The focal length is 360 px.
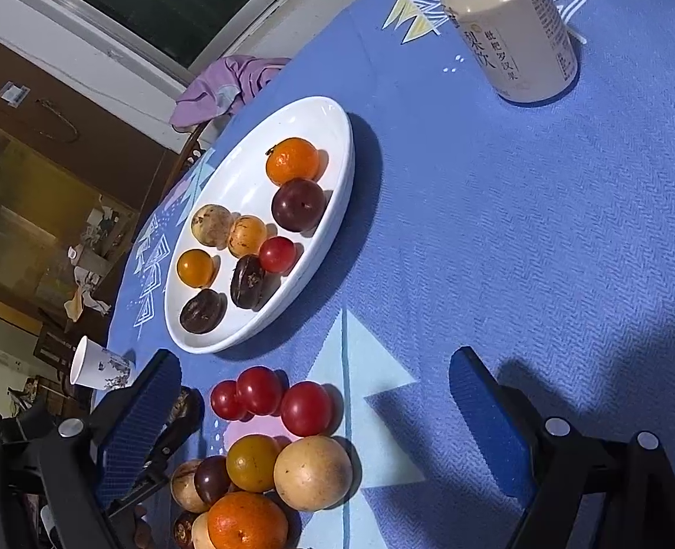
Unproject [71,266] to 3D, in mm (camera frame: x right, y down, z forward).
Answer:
(-1397, -23, 1537)

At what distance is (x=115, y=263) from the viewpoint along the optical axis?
3.881 feet

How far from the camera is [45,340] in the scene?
4.985 feet

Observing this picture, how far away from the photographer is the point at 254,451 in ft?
0.624

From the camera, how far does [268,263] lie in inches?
10.12

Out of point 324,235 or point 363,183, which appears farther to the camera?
point 363,183

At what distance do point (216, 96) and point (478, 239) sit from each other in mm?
1078

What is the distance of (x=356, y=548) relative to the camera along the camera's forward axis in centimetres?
15.1

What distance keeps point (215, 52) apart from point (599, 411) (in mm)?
1613

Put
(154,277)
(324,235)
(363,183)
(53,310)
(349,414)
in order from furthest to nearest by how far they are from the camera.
(53,310) → (154,277) → (363,183) → (324,235) → (349,414)

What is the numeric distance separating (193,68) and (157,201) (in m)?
0.612

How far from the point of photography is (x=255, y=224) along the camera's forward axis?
291 millimetres

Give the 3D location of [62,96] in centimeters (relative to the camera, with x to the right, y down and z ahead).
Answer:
(-110.2, -70.3, 101.3)

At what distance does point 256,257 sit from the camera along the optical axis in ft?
0.866

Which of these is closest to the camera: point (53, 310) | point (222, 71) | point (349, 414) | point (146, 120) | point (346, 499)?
point (346, 499)

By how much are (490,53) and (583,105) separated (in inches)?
2.51

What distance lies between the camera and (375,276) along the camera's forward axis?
0.741 feet

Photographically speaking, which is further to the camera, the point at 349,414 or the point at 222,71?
the point at 222,71

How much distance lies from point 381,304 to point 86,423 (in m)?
0.172

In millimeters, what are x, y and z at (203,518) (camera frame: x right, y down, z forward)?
(-89, 169, 196)

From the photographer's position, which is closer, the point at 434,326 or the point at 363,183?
the point at 434,326

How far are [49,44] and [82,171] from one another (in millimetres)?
626

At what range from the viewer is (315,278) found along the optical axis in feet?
0.860
